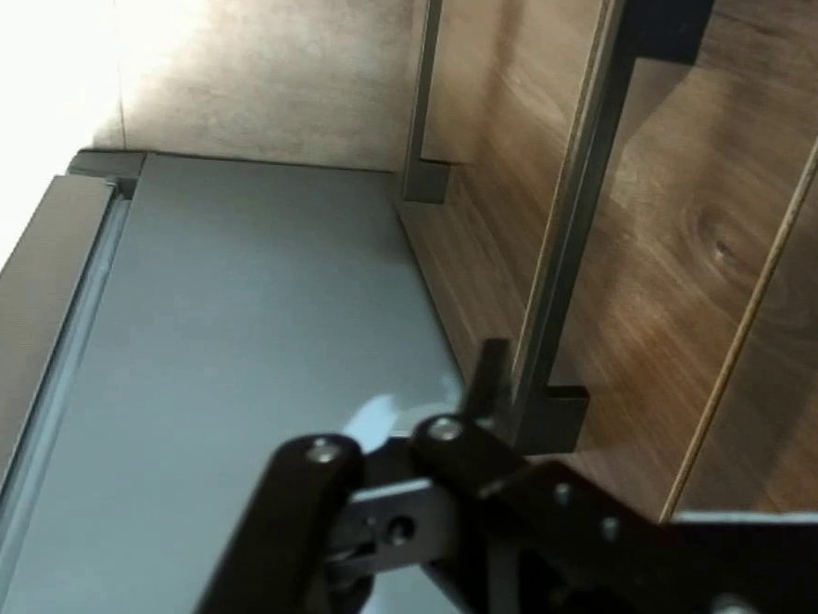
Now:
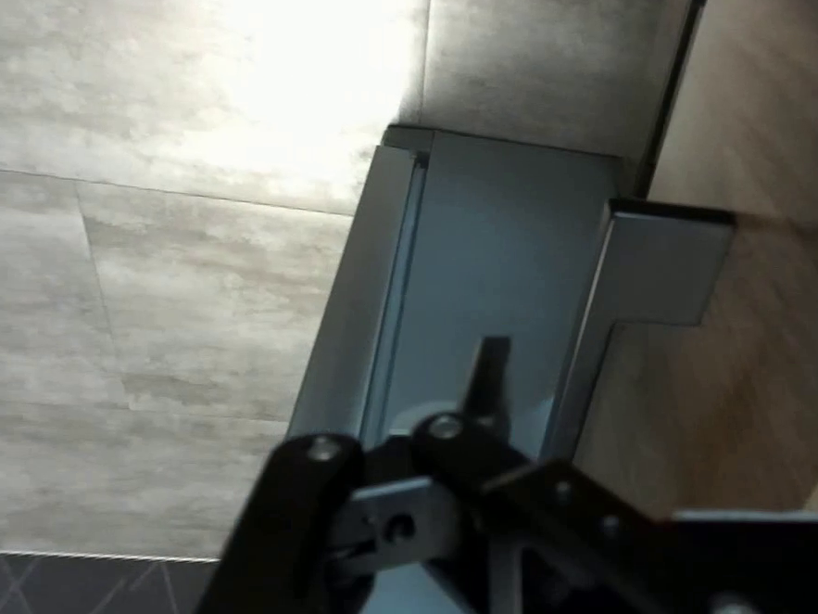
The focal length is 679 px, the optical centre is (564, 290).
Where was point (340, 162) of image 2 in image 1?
[12, 204]
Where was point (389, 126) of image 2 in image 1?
[80, 151]
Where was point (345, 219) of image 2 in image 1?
hidden
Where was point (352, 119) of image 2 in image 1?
[21, 144]
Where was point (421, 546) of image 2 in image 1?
on the gripper
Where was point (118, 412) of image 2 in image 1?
out of view
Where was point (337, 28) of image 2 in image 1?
out of view
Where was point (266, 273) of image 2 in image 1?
out of view
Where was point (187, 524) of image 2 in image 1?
out of view
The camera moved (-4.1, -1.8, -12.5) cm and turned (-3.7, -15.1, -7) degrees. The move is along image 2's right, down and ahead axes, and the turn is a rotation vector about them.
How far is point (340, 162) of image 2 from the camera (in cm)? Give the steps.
Same point in image 1: (12, 204)
Lens distortion: small
Without the rotation = (12, 204) rotated by (3.7, 15.1, 7) degrees = (271, 128)
Disparity in x = 271 - 340 = -69 px
Pixels from centre = 271 - 564 = -293 px
Depth = (focal length * move right - pixels from centre * move ahead) / disparity = (679 * (-4.1) - (-293) * (-12.5)) / (-69) = (-2783.9 - 3662.5) / (-69) = -6446.4 / (-69) = 93.4 cm
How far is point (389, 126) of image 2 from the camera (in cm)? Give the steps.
Same point in image 1: (80, 151)
Lens distortion: small
Without the rotation = (80, 151) rotated by (3.7, 15.1, 7) degrees = (326, 84)
Disparity in x = 326 - 389 = -63 px
Pixels from centre = 326 - 564 = -238 px
Depth = (focal length * move right - pixels from centre * move ahead) / disparity = (679 * (-4.1) - (-238) * (-12.5)) / (-63) = (-2783.9 - 2975) / (-63) = -5758.9 / (-63) = 91.4 cm
